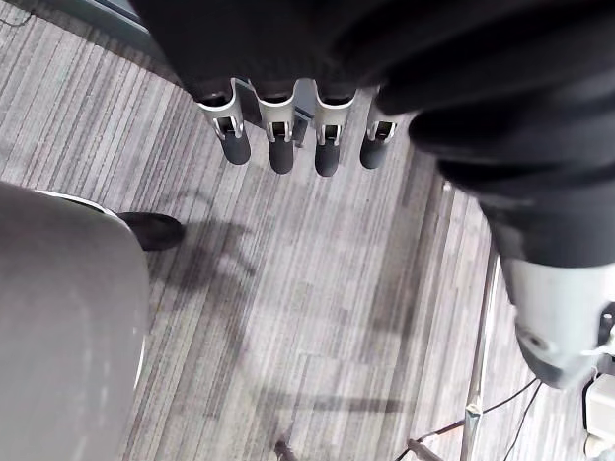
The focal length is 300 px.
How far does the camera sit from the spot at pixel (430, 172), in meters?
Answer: 0.881 m
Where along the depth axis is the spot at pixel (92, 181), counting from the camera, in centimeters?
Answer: 52.9 cm
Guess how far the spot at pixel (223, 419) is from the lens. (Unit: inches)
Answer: 23.8 in
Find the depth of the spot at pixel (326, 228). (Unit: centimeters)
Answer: 72.4 cm
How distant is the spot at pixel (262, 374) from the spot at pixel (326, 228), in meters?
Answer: 0.356 m
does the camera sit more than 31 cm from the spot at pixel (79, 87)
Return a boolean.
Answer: true
